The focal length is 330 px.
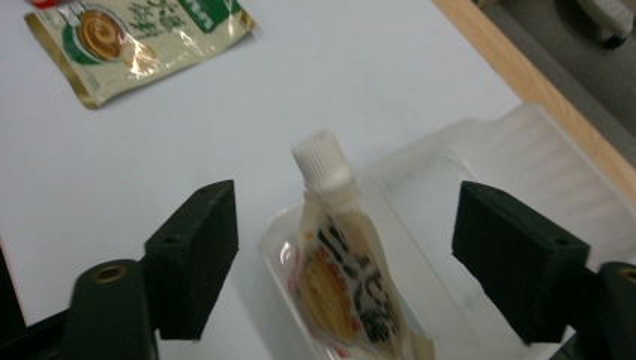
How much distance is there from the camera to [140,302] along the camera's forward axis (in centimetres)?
5.7

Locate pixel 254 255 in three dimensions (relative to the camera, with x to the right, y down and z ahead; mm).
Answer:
(-49, 60, 255)

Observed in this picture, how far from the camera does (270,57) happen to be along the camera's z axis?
33.8cm

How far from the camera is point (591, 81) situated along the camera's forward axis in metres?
1.329

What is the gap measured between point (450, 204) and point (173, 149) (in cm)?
25.4

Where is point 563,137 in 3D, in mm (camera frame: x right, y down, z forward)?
(185, -32, 244)

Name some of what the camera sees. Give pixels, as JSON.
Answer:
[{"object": "clear plastic tray", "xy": [516, 159]}, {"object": "white-capped spouted sauce pouch", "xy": [341, 263]}]

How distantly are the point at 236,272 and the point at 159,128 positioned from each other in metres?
0.144

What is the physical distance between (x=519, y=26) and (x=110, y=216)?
170.0 cm

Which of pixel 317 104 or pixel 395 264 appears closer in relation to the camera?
pixel 395 264

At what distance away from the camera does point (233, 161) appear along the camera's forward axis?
0.285 meters

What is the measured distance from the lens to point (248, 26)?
0.332 meters

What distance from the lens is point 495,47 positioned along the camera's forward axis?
1.417 feet

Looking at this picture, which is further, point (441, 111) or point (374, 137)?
point (441, 111)

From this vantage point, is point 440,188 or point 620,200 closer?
point 620,200

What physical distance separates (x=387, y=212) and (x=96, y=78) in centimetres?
28.3

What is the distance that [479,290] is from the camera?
10.78 inches

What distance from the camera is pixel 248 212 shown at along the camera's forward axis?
0.881ft
